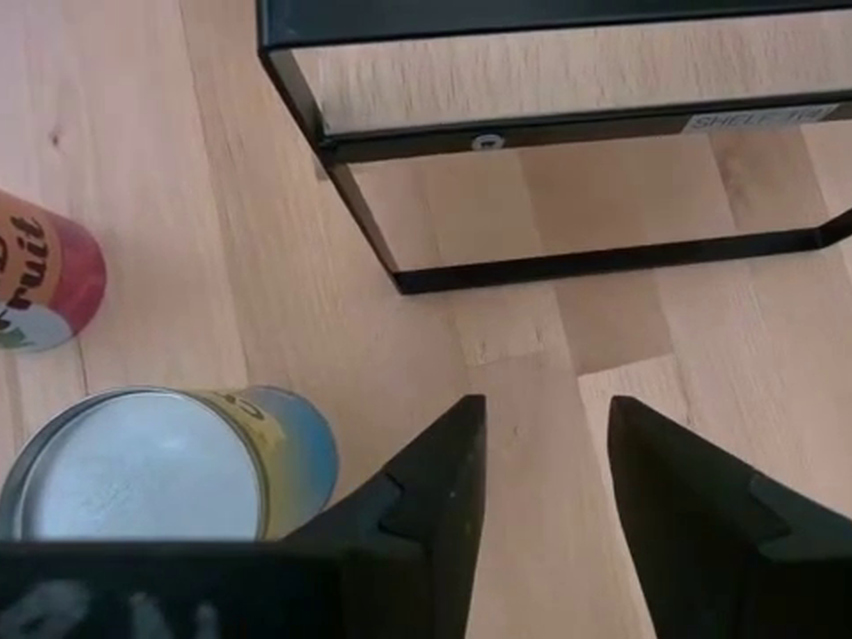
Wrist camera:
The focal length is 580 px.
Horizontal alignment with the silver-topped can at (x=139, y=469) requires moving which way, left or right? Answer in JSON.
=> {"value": "left"}
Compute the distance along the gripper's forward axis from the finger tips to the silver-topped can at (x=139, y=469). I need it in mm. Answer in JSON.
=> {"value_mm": 32}
